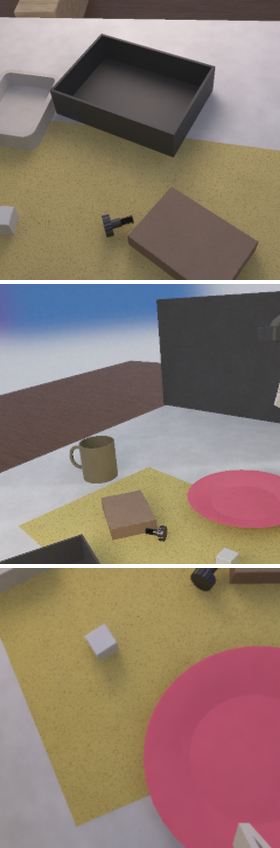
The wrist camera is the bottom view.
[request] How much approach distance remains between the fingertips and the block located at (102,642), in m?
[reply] 0.260m
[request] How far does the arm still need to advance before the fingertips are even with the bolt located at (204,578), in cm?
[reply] 29.0cm
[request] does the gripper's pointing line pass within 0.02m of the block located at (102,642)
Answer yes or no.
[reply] Yes
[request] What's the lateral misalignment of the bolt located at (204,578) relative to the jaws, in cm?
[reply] 10.7cm to the right
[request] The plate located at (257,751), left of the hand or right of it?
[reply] Right
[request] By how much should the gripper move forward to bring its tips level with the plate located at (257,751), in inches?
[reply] 7.6in
